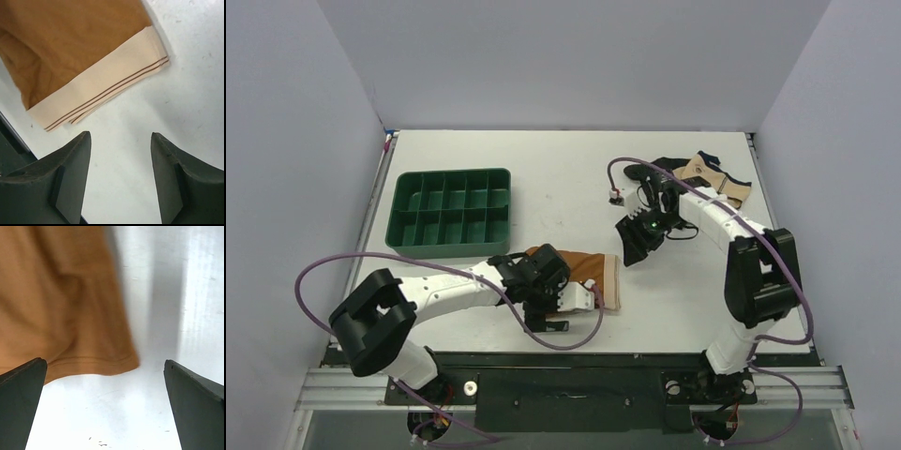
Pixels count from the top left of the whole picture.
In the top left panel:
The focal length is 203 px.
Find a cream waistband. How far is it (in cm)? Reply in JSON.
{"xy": [104, 83], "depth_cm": 21.2}
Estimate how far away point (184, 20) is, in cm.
16.3
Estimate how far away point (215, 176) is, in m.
0.068
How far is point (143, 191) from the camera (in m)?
0.254
